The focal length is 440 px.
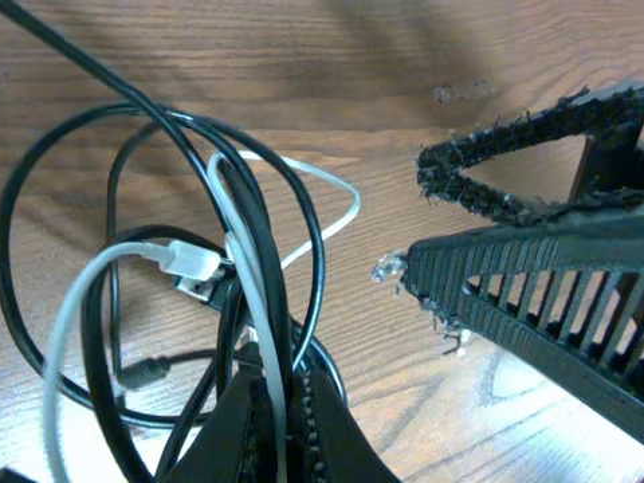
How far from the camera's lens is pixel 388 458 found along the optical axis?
32.1 centimetres

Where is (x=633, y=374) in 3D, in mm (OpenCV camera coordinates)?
(72, 31, 108)

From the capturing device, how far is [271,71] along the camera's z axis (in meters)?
0.305

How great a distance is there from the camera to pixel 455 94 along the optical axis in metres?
0.401

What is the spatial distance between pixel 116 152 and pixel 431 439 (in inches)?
12.03

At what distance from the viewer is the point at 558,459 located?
16.49 inches

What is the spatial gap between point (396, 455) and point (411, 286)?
254 millimetres

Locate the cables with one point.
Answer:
[201,263]

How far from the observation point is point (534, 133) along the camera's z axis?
167 mm

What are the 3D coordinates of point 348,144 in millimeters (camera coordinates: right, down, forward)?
(19, -74, 333)

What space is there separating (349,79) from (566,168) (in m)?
0.273

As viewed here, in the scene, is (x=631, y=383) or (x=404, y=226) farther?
(x=404, y=226)

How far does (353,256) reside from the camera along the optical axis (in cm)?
32.4

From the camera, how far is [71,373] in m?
0.221

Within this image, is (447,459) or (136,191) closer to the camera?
(136,191)

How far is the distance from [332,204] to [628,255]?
233 millimetres

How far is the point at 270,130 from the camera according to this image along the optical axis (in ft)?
0.982

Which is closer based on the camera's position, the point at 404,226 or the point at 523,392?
the point at 404,226
